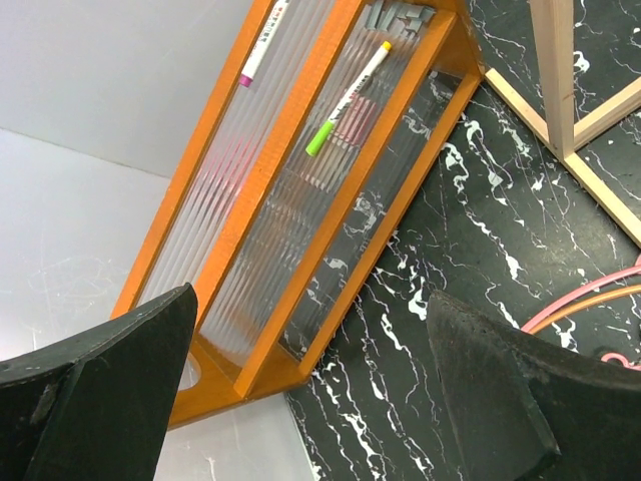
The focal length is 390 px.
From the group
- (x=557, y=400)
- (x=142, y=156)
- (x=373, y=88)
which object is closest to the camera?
(x=557, y=400)

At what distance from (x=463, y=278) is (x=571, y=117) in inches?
8.54

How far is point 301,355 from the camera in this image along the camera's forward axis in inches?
23.80

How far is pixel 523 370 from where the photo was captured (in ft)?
0.258

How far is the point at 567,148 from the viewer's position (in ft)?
1.349

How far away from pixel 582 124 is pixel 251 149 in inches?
13.60

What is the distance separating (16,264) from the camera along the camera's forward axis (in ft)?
1.396

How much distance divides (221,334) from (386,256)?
0.245 m

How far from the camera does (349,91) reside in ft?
1.387

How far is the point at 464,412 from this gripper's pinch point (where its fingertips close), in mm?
66

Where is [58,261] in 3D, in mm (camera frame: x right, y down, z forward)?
(-304, 21, 464)

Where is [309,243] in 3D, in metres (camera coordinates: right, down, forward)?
(-0.004, 0.000, 0.441)

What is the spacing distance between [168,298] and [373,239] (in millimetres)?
437

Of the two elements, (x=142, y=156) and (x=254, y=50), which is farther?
(x=142, y=156)

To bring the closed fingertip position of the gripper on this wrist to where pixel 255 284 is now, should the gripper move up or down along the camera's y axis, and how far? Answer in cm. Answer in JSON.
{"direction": "down", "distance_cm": 3.0}

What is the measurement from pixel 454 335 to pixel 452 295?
409 mm

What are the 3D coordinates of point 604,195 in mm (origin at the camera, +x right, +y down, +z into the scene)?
(305, -49, 407)

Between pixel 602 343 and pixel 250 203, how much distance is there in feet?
1.299

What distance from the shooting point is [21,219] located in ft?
1.479

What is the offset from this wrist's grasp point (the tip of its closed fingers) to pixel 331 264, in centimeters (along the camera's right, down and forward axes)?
(2.9, 1.3, 44.7)

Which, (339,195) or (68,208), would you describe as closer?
(339,195)

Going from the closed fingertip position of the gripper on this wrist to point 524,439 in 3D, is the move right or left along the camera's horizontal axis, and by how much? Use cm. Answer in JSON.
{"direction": "right", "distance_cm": 4.4}

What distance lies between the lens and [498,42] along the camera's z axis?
0.505 m

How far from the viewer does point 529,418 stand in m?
0.076

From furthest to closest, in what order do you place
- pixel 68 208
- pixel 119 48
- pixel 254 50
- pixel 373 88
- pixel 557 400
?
pixel 68 208
pixel 119 48
pixel 373 88
pixel 254 50
pixel 557 400

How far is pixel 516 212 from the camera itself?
1.545 feet

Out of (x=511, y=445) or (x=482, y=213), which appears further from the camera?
(x=482, y=213)
